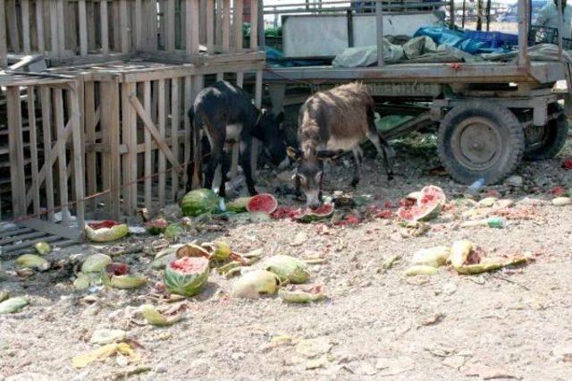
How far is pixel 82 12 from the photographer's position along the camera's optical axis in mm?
11516

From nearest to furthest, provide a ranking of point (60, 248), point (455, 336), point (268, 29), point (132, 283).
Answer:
point (455, 336)
point (132, 283)
point (60, 248)
point (268, 29)

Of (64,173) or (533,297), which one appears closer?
(533,297)

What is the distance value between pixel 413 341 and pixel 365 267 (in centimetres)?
199

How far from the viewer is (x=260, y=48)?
1341cm

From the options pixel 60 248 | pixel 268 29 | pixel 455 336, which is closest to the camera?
pixel 455 336

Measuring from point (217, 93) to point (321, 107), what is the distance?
1.44 m

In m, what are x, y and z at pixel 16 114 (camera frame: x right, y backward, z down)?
(-3.16, -10.05, -0.89)

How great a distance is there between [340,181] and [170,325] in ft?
20.8

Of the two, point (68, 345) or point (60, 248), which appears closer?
point (68, 345)

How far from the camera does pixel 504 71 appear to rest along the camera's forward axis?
36.8ft

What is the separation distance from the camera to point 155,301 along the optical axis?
7.56m

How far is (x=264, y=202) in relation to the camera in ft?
35.4

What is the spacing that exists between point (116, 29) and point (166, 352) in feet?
22.5

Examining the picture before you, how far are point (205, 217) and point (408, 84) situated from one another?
3.90 metres

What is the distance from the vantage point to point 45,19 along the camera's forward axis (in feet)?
37.1

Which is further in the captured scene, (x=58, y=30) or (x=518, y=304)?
(x=58, y=30)

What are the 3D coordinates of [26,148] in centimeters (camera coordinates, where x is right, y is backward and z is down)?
(-334, -1102, -54)

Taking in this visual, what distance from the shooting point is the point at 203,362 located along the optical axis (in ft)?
19.9

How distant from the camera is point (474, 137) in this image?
12.0 m

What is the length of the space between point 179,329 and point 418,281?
7.20 feet

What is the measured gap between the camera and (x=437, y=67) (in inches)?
465

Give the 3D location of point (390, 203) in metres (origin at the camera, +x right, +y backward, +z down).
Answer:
(1.31, -10.80, 0.16)
